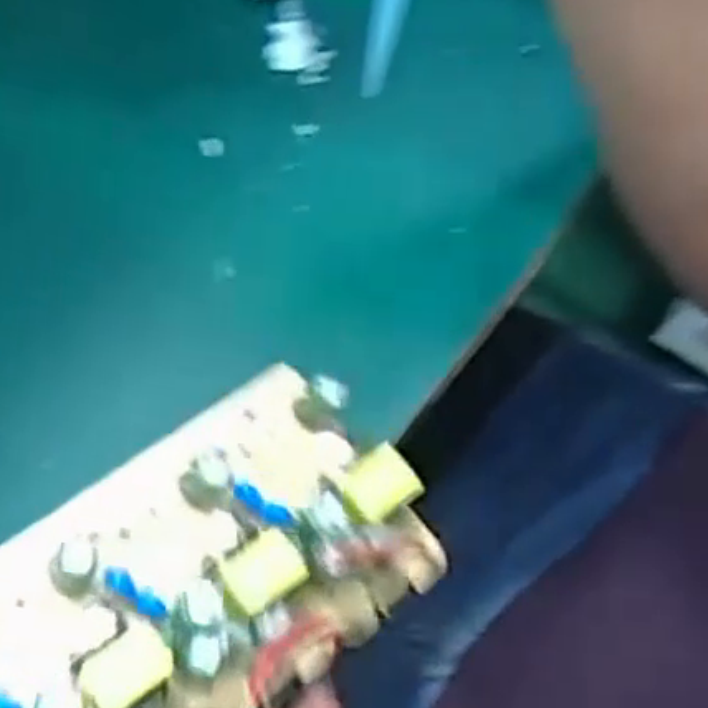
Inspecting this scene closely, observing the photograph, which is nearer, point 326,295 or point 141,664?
point 141,664

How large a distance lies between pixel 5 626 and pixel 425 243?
0.789 feet

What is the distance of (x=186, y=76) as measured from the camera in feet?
1.356

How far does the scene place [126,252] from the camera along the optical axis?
0.386 metres

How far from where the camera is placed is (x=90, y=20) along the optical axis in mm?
412

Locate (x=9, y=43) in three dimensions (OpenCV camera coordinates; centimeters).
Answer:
(-13.5, -12.2, 40.1)

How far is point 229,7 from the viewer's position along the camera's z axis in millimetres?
427

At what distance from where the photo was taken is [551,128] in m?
0.431

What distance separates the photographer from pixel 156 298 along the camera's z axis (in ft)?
1.272

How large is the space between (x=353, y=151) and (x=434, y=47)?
0.055 m

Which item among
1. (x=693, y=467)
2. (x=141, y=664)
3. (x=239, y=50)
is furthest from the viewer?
(x=239, y=50)

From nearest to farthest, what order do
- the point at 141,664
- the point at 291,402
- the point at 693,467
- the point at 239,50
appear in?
1. the point at 141,664
2. the point at 291,402
3. the point at 693,467
4. the point at 239,50

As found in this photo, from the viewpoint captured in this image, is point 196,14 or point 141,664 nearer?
point 141,664

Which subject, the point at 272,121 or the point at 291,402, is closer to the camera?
the point at 291,402

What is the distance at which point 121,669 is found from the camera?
0.199 metres

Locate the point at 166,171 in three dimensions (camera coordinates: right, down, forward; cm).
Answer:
(-7.1, -6.9, 39.4)

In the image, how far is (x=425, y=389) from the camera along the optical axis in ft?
1.306

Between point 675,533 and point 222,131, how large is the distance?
215 mm

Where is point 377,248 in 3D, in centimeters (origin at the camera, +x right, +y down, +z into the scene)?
(0.8, -3.9, 40.2)

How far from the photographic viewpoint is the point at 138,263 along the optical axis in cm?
38.7

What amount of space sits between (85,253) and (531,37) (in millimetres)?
197

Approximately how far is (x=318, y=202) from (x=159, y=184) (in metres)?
0.060

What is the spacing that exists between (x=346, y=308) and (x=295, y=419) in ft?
0.494
